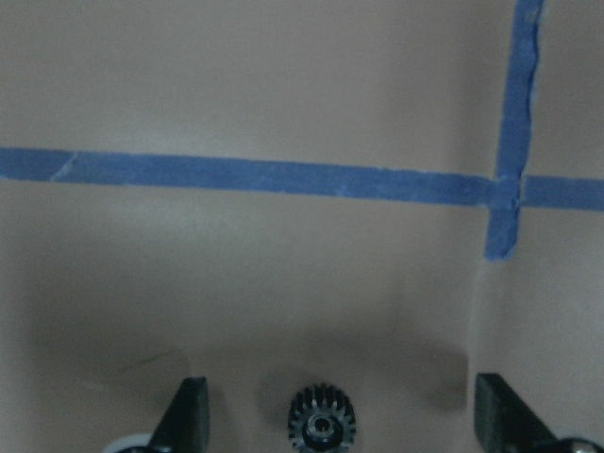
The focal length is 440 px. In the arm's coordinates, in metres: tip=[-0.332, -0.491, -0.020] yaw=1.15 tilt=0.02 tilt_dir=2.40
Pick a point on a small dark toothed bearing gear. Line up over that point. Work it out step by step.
Small dark toothed bearing gear: pixel (322, 420)
Where the gripper would land: (338, 385)
Error right in the image ≈ -0.007 m
Error up in the image ≈ -0.004 m
Image right, in the arm's axes = (cos(yaw), sin(yaw)) = (cos(1.15), sin(1.15)) = (0.408, 0.913)
Image up, in the arm's axes = (-sin(yaw), cos(yaw)) = (-0.913, 0.408)
Move = error right · image right + error up · image up = -0.007 · (0.408, 0.913) + (-0.004) · (-0.913, 0.408) = (0.001, -0.008) m
Goal = tip + move = (-0.332, -0.491) + (0.001, -0.008) = (-0.331, -0.499) m
Distance to move = √(0.001² + (-0.008)²) = 0.008 m
Lined up before the move (within 0.02 m)? 0.008 < 0.02, so yes
